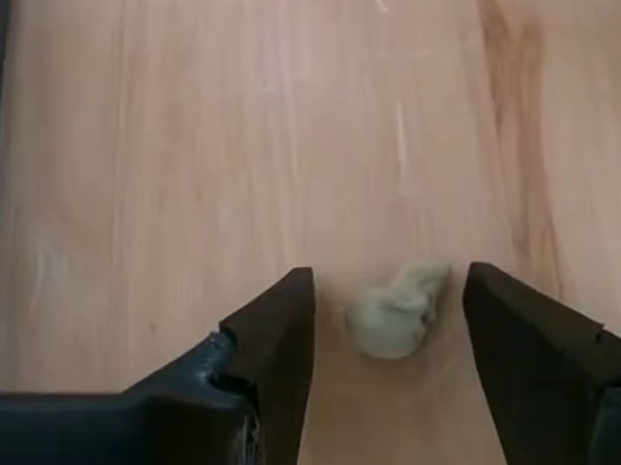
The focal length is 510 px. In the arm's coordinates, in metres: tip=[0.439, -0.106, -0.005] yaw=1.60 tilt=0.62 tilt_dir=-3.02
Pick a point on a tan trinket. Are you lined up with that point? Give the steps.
Tan trinket: pixel (393, 316)
Going straight down, the gripper lands at: (386, 301)
Offset right in the picture ~ 0.001 m
Offset up in the picture ~ -0.004 m
Picture right, in the arm's axes = (cos(yaw), sin(yaw)) = (cos(1.60), sin(1.60)) = (-0.029, 1.000)
Picture up, in the arm's axes = (-sin(yaw), cos(yaw)) = (-1.000, -0.029)
Move = offset right * picture right + offset up * picture up = 0.001 * (-0.029, 1.000) + (-0.004) * (-1.000, -0.029) = (0.004, 0.001) m
Goal = tip + move = (0.439, -0.106) + (0.004, 0.001) = (0.443, -0.105) m
Length of the move = sqrt(0.004**2 + 0.001**2) = 0.004 m
Lined up (within 0.02 m)? 0.004 < 0.02, so yes
